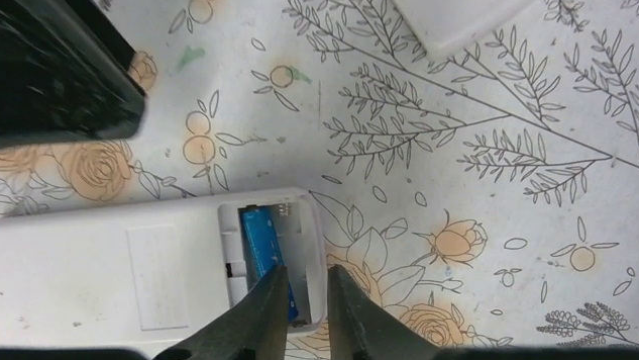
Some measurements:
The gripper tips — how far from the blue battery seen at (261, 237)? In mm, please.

The fingertips are 22 millimetres from the blue battery seen at (261, 237).

